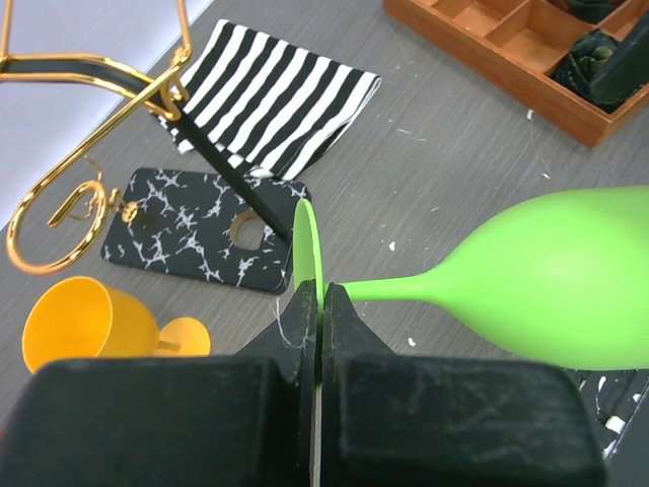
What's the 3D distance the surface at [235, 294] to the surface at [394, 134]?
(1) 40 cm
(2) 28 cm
2
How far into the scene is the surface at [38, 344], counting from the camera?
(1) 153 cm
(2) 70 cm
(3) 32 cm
3
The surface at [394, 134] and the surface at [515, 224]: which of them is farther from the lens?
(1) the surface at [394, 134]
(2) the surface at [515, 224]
1
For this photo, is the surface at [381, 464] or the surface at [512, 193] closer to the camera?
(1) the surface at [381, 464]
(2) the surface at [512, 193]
1
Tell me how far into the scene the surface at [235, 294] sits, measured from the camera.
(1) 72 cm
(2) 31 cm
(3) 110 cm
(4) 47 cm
4
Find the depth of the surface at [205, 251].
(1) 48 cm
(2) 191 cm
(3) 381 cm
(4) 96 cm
1
